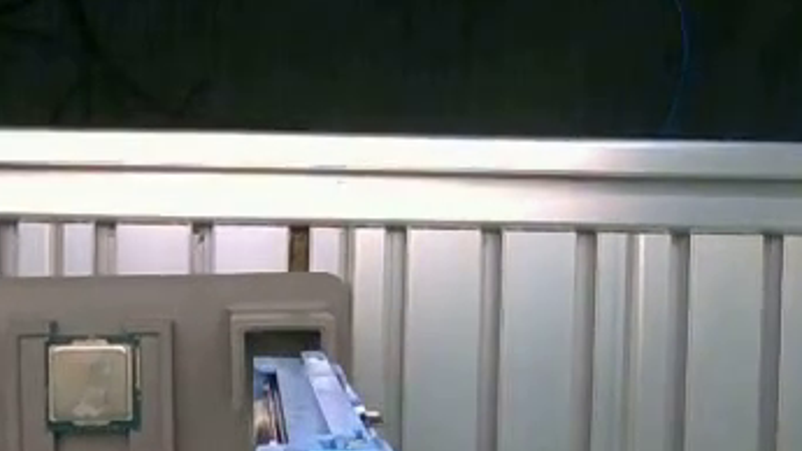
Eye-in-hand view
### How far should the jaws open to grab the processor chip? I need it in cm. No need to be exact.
Roughly 3 cm.

